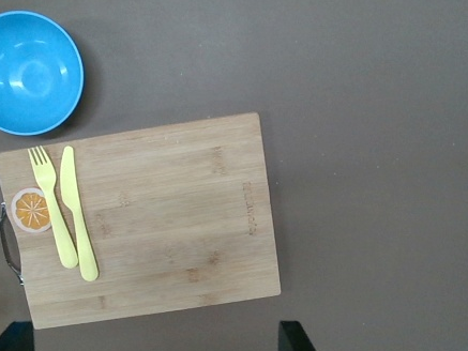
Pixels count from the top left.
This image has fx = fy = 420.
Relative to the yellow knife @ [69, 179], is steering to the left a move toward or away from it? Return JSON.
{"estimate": "toward"}
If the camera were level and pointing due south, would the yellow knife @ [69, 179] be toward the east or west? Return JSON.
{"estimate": "east"}
